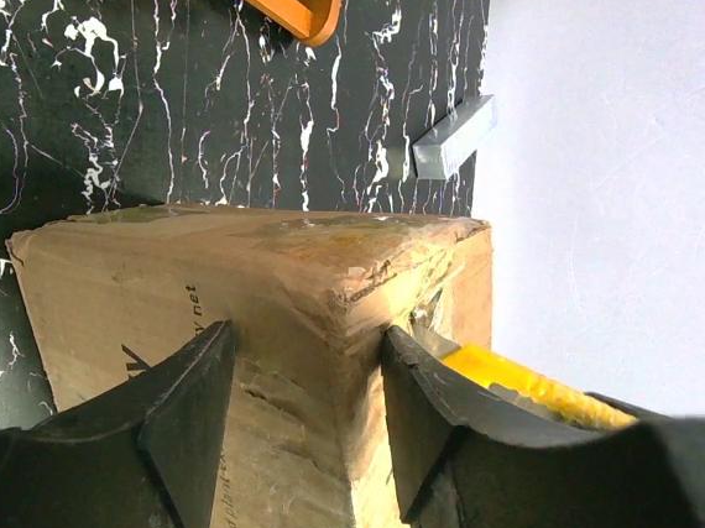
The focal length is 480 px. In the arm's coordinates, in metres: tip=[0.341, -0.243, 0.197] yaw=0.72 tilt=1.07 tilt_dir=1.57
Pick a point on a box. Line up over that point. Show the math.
Box: at (120, 286)
Going straight down, the gripper lands at: (47, 271)
Error right in the picture ≈ -0.017 m (measured in the arm's xy plane; from this camera angle, the point appears right of the landing spot)
Error up in the picture ≈ 0.007 m (measured in the arm's xy plane; from this camera angle, the point appears below the landing spot)
Picture right, in the arm's axes = (cos(yaw), sin(yaw)) = (cos(0.72), sin(0.72)) = (0.752, 0.659)
Picture up, in the arm's axes = (-sin(yaw), cos(yaw)) = (-0.659, 0.752)
Move = error right × picture right + error up × picture up = -0.017 × (0.752, 0.659) + 0.007 × (-0.659, 0.752) = (-0.017, -0.006) m
New position = tip + move = (0.341, -0.243) + (-0.017, -0.006) = (0.324, -0.249) m
Distance to move = √((-0.017)² + (-0.006)²) = 0.018 m
Lined up already (within 0.02 m)? 0.018 < 0.02, so yes
